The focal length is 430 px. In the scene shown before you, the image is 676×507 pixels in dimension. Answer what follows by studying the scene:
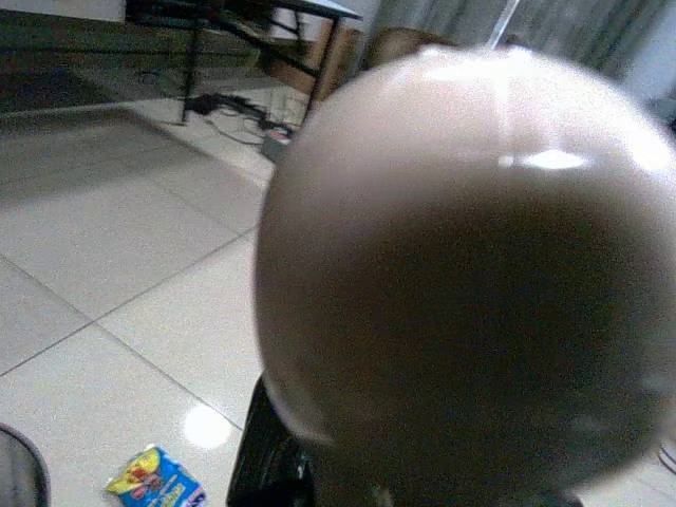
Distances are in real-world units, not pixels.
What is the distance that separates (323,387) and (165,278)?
101.4cm

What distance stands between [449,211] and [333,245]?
0.020 metres

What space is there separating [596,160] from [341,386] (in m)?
0.059

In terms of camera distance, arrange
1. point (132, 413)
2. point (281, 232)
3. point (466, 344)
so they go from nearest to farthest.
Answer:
point (466, 344) < point (281, 232) < point (132, 413)

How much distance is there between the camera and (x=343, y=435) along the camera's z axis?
0.082 metres

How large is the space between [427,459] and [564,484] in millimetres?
28

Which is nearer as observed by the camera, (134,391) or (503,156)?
(503,156)

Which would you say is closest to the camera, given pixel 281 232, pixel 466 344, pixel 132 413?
pixel 466 344

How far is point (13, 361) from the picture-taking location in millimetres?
746

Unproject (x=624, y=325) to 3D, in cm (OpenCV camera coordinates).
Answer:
(4.4, 1.1, 6.6)

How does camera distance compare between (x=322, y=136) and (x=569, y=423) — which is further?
(x=322, y=136)

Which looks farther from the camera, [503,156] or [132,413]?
[132,413]

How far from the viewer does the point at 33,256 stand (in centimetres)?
92.4

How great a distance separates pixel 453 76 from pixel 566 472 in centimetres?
7.4

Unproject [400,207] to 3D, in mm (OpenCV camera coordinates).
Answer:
(9, -7, 64)

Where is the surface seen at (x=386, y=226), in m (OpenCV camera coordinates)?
(0.007, -0.004, 0.064)

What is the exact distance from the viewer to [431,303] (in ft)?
0.209

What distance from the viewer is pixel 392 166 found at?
0.228 feet

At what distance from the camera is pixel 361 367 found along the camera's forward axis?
0.076 meters

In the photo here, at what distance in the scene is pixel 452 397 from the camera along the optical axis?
0.063m

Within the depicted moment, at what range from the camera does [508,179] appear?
63 mm

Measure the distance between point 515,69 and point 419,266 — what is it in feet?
0.157

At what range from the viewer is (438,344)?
0.063 m
